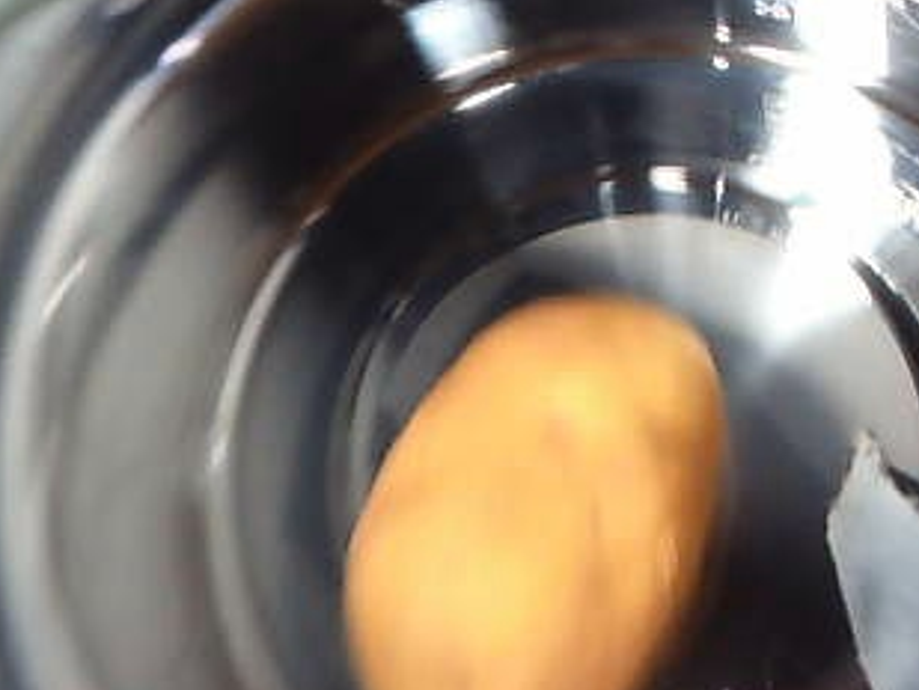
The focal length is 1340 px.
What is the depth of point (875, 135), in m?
0.269
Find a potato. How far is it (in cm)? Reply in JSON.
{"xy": [536, 527], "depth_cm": 23.0}
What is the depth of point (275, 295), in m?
0.296
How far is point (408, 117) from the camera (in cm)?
30.0
